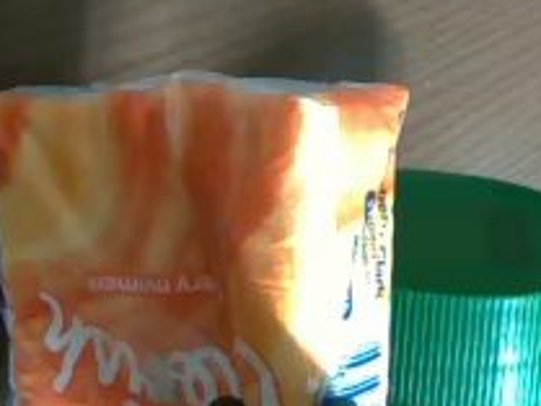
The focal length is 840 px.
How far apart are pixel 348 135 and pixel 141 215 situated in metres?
0.028

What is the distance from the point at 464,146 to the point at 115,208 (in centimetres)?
15.5

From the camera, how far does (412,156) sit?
21.7 centimetres

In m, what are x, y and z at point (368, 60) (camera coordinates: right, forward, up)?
(0.022, 0.190, 0.033)

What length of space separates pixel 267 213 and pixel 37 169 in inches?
1.30

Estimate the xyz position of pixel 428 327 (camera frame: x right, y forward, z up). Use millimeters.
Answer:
(24, 132, -19)

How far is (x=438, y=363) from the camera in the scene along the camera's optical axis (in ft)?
0.436

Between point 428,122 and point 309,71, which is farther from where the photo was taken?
point 428,122

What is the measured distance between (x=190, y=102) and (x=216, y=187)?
0.010m

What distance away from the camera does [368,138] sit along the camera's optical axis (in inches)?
3.56

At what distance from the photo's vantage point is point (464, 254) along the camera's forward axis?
145mm

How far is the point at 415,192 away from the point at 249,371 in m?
0.093

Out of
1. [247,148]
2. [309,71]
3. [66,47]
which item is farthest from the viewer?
[309,71]

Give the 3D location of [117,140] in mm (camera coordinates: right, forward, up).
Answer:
(-18, 100, 7)

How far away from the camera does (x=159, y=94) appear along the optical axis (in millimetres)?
97

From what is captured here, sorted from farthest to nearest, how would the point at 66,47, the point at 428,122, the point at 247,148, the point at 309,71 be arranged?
the point at 428,122 → the point at 309,71 → the point at 66,47 → the point at 247,148

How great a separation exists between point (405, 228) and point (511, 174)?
124 mm

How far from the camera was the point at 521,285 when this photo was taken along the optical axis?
0.135 m

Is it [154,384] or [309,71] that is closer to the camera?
[154,384]

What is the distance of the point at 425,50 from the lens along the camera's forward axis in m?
0.208

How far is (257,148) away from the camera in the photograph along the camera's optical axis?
8.6 cm

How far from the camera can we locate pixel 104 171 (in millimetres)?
101
